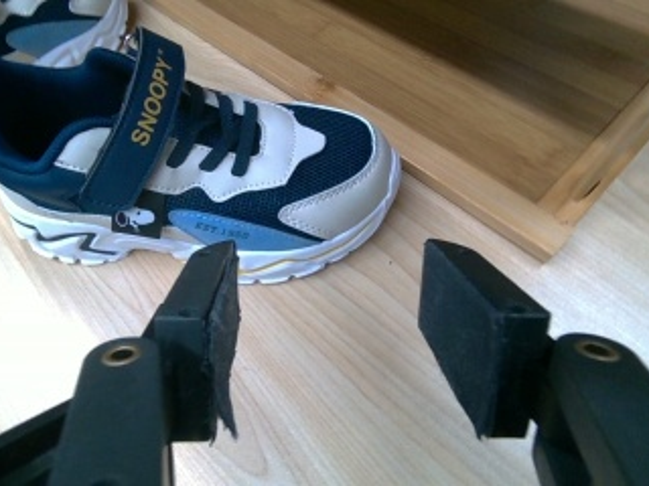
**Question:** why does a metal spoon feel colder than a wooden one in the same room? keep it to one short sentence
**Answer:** Metal conducts heat away from your hand faster than wood does.

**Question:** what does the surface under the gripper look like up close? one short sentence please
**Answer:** It's a pale surface with fine wood grain running through it.

**Question:** From the camera, how far is the bamboo rack at (491, 122)? Answer in a sentence.
**Answer:** The picture puts the bamboo rack at (491, 122) at a depth of 26.3 cm.

**Question:** At what distance from the camera does the surface at (416, 466) appear? Answer in a sentence.
**Answer:** From the lens, the surface at (416, 466) is about 18.9 cm away.

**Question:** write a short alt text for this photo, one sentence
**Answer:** A robot gripper reaches toward a navy and white sneaker beside a wooden frame.

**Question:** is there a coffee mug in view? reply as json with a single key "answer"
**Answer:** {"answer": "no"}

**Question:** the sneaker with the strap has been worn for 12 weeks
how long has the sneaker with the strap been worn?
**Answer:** 12 weeks

